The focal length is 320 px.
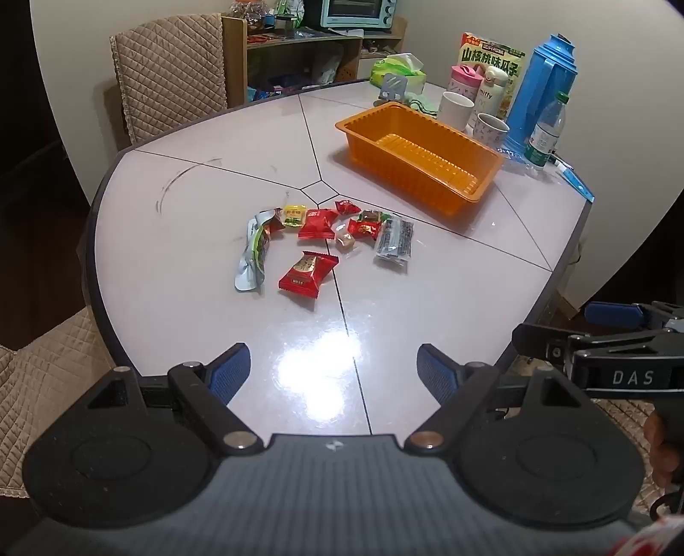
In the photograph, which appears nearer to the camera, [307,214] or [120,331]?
[120,331]

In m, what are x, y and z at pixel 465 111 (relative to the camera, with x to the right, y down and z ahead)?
(0.319, -0.384, 0.659)

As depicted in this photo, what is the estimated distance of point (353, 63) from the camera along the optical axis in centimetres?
129.7

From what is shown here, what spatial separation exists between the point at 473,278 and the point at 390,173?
9.02 inches

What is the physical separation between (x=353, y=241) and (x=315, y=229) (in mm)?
54

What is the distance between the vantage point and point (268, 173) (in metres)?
0.52

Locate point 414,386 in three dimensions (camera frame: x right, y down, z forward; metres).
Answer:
(0.089, 0.130, 0.331)

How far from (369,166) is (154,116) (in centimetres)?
96.4

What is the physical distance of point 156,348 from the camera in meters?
0.32

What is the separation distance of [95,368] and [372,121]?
83.3 cm

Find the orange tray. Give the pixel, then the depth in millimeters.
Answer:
(420, 154), 617 millimeters

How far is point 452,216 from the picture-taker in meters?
0.51

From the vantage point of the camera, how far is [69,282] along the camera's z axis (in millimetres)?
1110

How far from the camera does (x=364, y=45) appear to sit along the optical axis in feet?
4.31

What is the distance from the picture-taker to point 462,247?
469 millimetres

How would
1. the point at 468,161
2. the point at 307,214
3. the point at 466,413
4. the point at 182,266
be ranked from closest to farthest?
the point at 466,413, the point at 182,266, the point at 307,214, the point at 468,161

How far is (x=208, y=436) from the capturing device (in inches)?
2.32

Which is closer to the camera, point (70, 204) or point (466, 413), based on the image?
point (466, 413)
